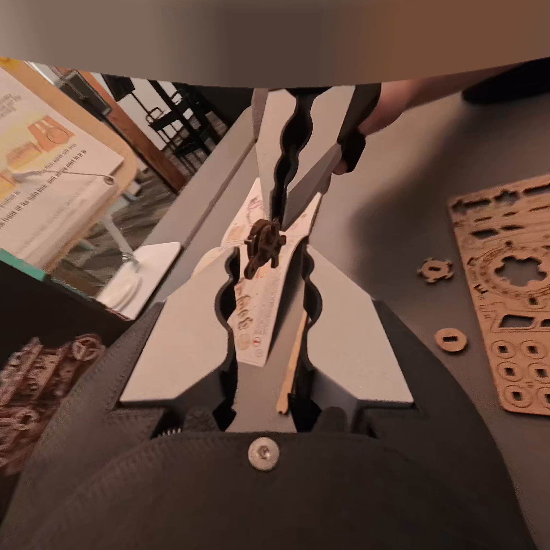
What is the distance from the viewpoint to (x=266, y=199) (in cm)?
17.9

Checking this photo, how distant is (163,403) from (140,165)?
5.161m

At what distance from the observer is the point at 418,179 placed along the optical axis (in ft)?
0.852

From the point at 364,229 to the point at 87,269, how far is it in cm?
365.0

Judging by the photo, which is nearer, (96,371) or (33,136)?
(96,371)

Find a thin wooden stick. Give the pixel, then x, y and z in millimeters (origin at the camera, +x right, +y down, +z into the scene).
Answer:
[293,365], at (14, 70, 206)

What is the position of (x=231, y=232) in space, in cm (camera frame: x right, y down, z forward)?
(-6.4, -6.3, 37.9)

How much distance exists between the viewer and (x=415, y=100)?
0.234 m

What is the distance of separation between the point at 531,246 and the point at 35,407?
1.341ft

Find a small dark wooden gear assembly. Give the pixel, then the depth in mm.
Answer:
(264, 246), 159 mm

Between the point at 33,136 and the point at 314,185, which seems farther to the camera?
the point at 33,136

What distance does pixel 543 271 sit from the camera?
16.1 cm

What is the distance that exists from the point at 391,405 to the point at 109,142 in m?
0.448

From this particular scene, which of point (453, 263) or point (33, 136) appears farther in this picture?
point (33, 136)

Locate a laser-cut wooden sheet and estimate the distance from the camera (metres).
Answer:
(517, 297), 0.159 metres

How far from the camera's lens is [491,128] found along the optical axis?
0.821ft

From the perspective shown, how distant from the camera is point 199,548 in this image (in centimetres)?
4.0

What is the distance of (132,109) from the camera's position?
3489 mm

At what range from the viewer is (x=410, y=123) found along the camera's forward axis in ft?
1.057

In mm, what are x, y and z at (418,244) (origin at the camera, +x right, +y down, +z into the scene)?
(118, -25, 217)
